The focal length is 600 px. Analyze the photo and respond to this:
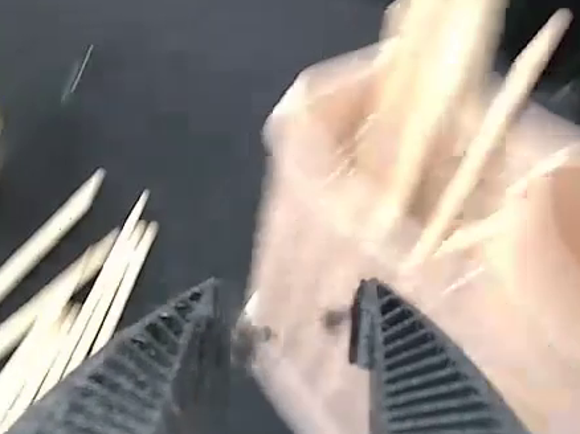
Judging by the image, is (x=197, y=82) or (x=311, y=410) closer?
(x=311, y=410)

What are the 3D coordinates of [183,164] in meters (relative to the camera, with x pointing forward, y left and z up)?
(0.334, 0.060, 0.029)

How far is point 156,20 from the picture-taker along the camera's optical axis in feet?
1.279

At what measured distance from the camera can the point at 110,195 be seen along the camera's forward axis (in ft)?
1.043

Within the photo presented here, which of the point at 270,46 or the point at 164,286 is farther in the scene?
the point at 270,46

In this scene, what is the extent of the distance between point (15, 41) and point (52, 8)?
3.6 cm

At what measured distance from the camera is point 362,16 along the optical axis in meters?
0.415

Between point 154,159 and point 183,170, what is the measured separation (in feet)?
0.058

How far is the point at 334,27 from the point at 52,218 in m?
0.225

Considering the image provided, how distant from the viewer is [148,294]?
29.4cm

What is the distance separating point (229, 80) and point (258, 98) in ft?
0.075

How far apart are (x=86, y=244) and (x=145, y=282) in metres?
0.037

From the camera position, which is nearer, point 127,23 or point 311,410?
point 311,410

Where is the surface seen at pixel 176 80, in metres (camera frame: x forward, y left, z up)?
(0.365, 0.070, 0.085)

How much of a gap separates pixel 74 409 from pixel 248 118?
0.282 meters

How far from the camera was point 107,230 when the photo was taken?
12.15 inches

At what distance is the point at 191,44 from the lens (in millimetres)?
382

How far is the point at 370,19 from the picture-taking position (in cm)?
41.5

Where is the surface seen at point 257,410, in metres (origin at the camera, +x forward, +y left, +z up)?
(0.273, 0.015, -0.086)

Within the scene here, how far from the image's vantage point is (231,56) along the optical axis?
381 mm

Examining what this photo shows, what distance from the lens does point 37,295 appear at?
288mm
